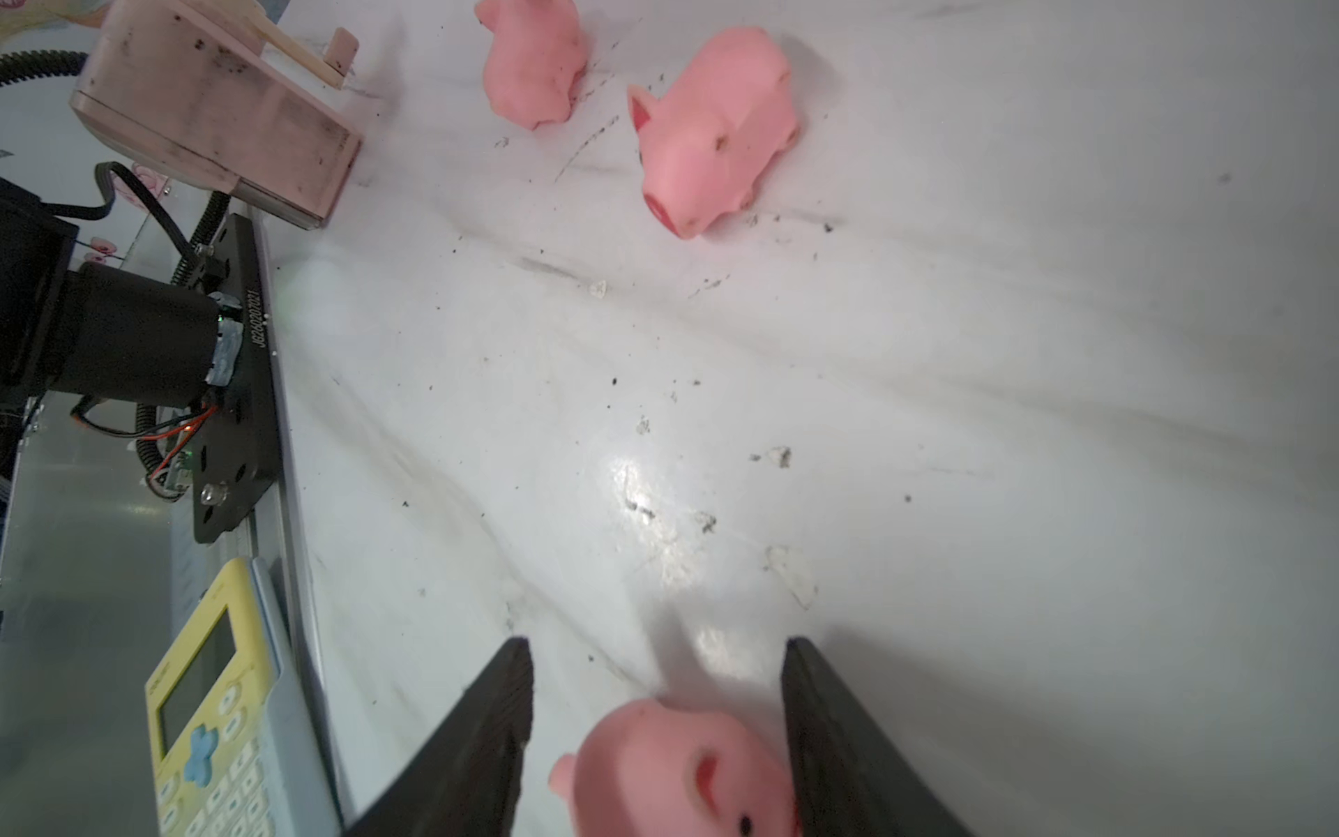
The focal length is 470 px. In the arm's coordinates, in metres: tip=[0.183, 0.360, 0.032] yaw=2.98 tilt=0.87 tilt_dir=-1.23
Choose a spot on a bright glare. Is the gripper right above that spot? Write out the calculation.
Bright glare: pixel (646, 475)
Where the gripper would land: (691, 641)
Gap right in the picture ~ -0.012 m
Gap up in the picture ~ 0.038 m
Picture right, in the arm's axes = (cos(yaw), sin(yaw)) = (cos(2.98), sin(2.98)) = (-0.987, 0.161)
Picture up, in the arm's axes = (-sin(yaw), cos(yaw)) = (-0.161, -0.987)
Move = gap right * picture right + gap up * picture up = -0.012 * (-0.987, 0.161) + 0.038 * (-0.161, -0.987) = (0.006, -0.039) m
Target = tip + move = (0.183, 0.360) + (0.006, -0.039) = (0.189, 0.321) m
Length of the move = sqrt(0.006**2 + (-0.039)**2) = 0.039 m
Lined up (within 0.02 m)? 0.039 >= 0.02, so no
